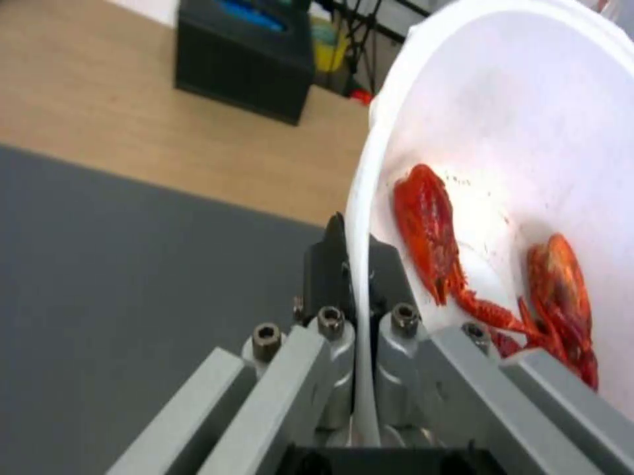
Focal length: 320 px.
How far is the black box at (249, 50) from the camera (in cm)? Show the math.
Physical span ≈ 19.6 cm
Edges: (178, 29), (314, 71)
Apparent span = √((314 - 178)² + (71 - 29)²) = 142 px
Distance from the camera = focal length × physical span / apparent span = 320 × 19.6 / 142 = 44.2 cm
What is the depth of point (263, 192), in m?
0.47
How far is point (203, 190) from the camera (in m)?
0.43
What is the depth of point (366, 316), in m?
0.11
